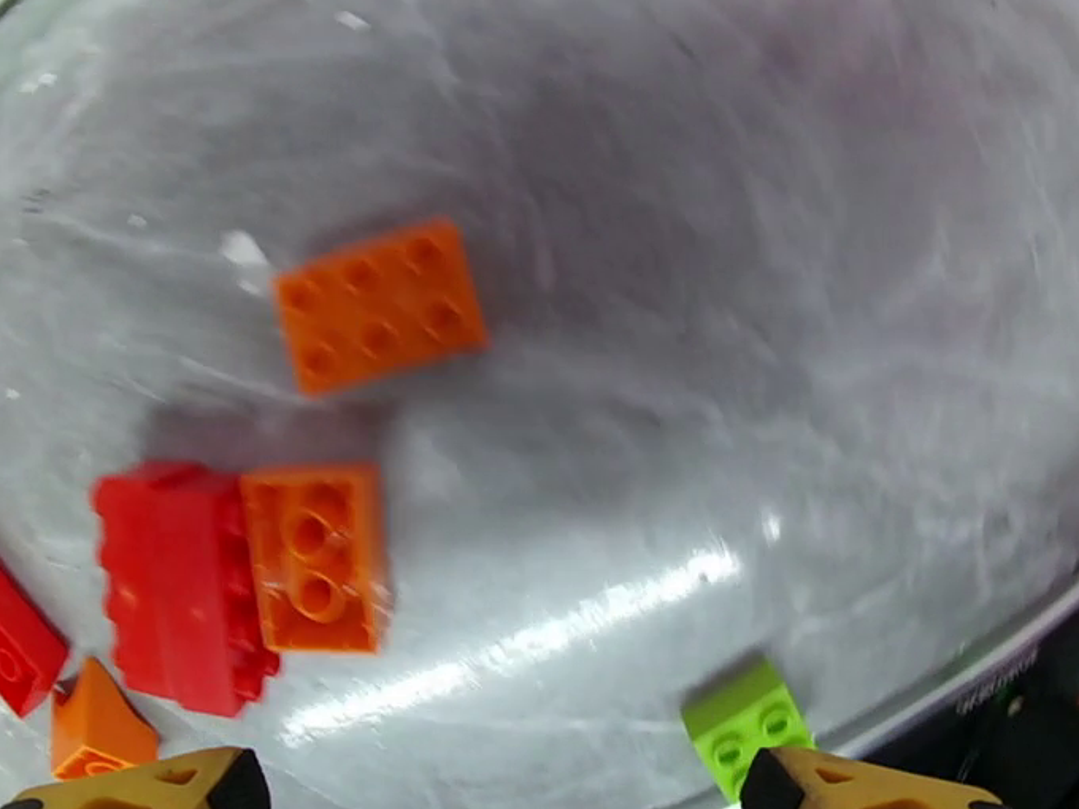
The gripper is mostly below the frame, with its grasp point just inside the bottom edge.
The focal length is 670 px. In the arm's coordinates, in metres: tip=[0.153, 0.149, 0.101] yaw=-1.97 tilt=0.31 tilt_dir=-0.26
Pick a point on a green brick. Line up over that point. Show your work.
Green brick: pixel (744, 727)
Going straight down, the gripper lands at: (524, 577)
Gap right in the image ≈ 0.063 m
Gap up in the image ≈ -0.042 m
Image right, in the arm's axes = (cos(yaw), sin(yaw)) = (cos(-1.97), sin(-1.97)) = (-0.389, -0.921)
Image up, in the arm's axes = (-sin(yaw), cos(yaw)) = (0.921, -0.389)
Move = gap right · image right + gap up · image up = 0.063 · (-0.389, -0.921) + (-0.042) · (0.921, -0.389) = (-0.063, -0.042) m
New position = tip + move = (0.153, 0.149) + (-0.063, -0.042) = (0.090, 0.107) m
Distance to move = √((-0.063)² + (-0.042)²) = 0.076 m
Lined up before the move (within 0.02 m)? 0.076 ≥ 0.02, so no
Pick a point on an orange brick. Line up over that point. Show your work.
Orange brick: pixel (380, 308)
Going straight down, the gripper lands at: (524, 577)
Gap right in the image ≈ -0.034 m
Gap up in the image ≈ 0.073 m
Image right, in the arm's axes = (cos(yaw), sin(yaw)) = (cos(-1.97), sin(-1.97)) = (-0.389, -0.921)
Image up, in the arm's axes = (-sin(yaw), cos(yaw)) = (0.921, -0.389)
Move = gap right · image right + gap up · image up = -0.034 · (-0.389, -0.921) + 0.073 · (0.921, -0.389) = (0.080, 0.003) m
New position = tip + move = (0.153, 0.149) + (0.080, 0.003) = (0.233, 0.152) m
Distance to move = √(0.080² + 0.003²) = 0.080 m
Lined up before the move (within 0.02 m)? 0.080 ≥ 0.02, so no
